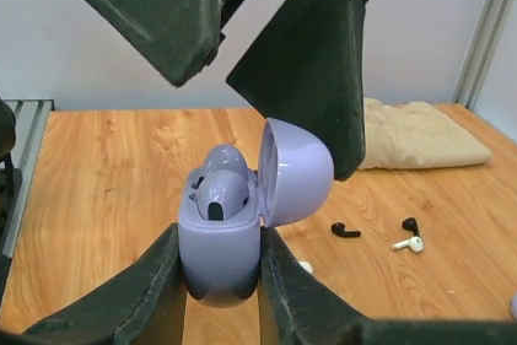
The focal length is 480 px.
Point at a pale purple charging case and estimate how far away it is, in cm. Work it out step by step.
Location: (227, 197)
Opposite edges: (185, 278), (302, 129)
Size in the image = sqrt((302 - 185)^2 + (278 - 129)^2) = 189 px
Actual size ≈ 4.7 cm
Depth = focal length * actual size / size in the image = 480 * 4.7 / 189 = 11.9 cm
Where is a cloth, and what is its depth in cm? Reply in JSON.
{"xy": [413, 135], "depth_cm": 68.7}
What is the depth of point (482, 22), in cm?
81.8
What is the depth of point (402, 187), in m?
0.62
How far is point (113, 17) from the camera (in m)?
0.11
